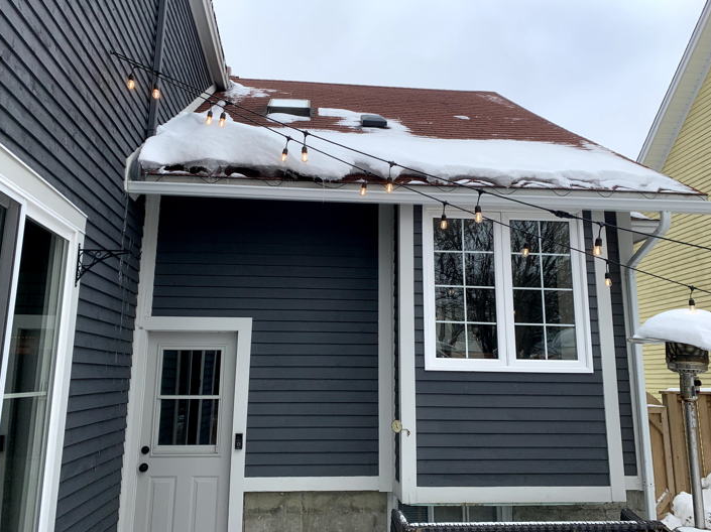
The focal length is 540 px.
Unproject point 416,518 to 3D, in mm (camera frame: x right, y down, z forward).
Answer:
(500, 2090, 4529)

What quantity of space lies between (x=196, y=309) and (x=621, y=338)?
366 cm

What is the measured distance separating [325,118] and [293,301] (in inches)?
87.8

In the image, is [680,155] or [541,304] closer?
[541,304]

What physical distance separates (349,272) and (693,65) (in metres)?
7.90

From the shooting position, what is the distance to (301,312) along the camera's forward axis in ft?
16.0

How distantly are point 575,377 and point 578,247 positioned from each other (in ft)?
3.55

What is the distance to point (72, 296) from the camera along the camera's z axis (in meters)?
3.19

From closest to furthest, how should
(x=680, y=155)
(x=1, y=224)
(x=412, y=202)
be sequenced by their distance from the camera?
(x=1, y=224) < (x=412, y=202) < (x=680, y=155)

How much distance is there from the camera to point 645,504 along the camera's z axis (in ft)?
14.3

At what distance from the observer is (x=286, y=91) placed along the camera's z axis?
776cm

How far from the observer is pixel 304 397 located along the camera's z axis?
4.73 metres

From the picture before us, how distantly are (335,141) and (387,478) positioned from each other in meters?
2.97

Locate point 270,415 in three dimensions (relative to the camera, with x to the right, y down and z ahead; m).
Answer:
(-0.73, 1.29, 4.68)

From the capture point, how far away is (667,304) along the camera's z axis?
9789 mm

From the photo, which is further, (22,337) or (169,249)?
(169,249)

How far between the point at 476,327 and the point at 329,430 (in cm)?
154

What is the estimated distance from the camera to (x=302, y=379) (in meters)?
4.76

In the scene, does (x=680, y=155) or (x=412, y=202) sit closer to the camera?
(x=412, y=202)

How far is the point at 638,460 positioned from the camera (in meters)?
4.42

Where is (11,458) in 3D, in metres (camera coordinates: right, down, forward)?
(-1.65, 0.93, 2.59)

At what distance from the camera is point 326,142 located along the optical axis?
478cm

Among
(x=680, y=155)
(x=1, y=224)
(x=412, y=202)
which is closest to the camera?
(x=1, y=224)
